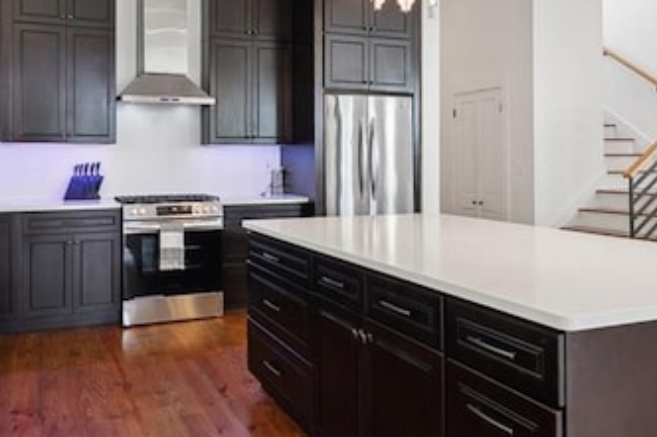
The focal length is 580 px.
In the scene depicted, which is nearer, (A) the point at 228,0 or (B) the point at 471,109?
(A) the point at 228,0

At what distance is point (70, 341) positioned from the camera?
4086mm

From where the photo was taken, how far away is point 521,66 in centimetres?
623

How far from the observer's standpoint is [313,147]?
16.1ft

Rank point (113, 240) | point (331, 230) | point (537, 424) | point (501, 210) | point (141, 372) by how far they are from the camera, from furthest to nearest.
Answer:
point (501, 210)
point (113, 240)
point (141, 372)
point (331, 230)
point (537, 424)

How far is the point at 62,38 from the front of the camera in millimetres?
4238

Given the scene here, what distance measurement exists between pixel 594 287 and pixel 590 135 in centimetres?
542

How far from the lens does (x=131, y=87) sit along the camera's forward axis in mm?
4478

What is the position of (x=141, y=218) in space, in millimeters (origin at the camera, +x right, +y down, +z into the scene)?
(-1442, -9, 4350)

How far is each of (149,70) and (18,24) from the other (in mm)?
1053

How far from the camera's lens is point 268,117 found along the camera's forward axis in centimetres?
511

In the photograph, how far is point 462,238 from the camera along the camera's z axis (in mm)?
2585

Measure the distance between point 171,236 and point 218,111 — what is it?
3.88 feet

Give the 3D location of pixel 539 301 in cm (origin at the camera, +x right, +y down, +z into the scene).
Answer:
(51, 19, 156)

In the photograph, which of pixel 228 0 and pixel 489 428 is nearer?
pixel 489 428

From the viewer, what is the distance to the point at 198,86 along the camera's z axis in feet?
16.1

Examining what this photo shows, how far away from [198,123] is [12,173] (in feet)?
5.29

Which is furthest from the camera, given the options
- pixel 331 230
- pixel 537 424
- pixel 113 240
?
pixel 113 240

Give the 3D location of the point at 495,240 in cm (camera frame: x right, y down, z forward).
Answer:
(68, 7, 254)

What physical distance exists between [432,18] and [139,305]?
11.7ft

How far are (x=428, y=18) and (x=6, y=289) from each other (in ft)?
13.7

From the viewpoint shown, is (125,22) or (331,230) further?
(125,22)

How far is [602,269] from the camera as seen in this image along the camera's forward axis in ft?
6.44
